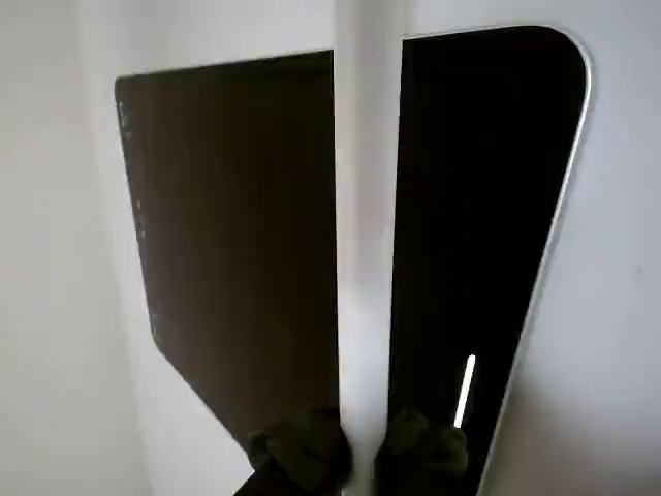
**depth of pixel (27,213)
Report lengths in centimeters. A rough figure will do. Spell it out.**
Forty centimetres

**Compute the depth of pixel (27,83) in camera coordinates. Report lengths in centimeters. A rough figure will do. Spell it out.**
Thirty-seven centimetres

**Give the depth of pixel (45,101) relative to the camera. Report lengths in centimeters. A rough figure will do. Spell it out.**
Thirty-eight centimetres

